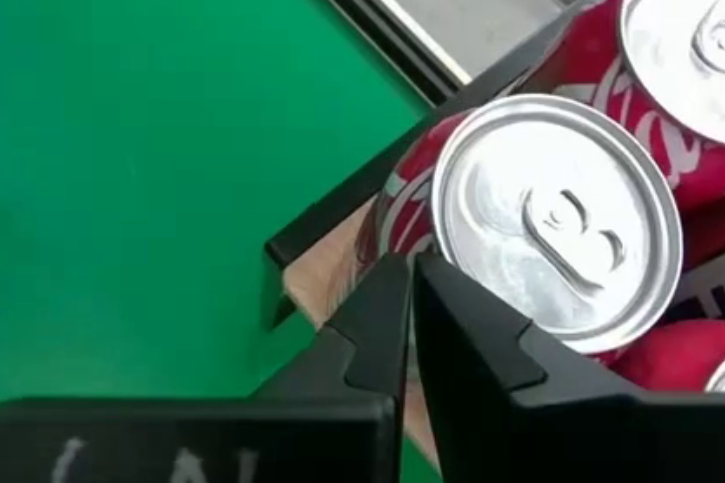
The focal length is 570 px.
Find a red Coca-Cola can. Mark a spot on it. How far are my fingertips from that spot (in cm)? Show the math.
Where the fingertips would meet: pixel (422, 281), depth ≈ 10.9 cm
Red Coca-Cola can: pixel (553, 224), depth ≈ 11.2 cm
Forward = object depth - fingertip depth = 11.2 - 10.9 = 0.3 cm
Right of the fingertips ≈ 2.6 cm
Down from the fingertips ≈ -1.1 cm
Distance = √(forward² + right² + down²) = √(0.3² + 2.6² + (-1.1)²) = 2.8 cm
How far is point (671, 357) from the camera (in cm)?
11.1
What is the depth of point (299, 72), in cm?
42.6
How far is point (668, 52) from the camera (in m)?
0.134
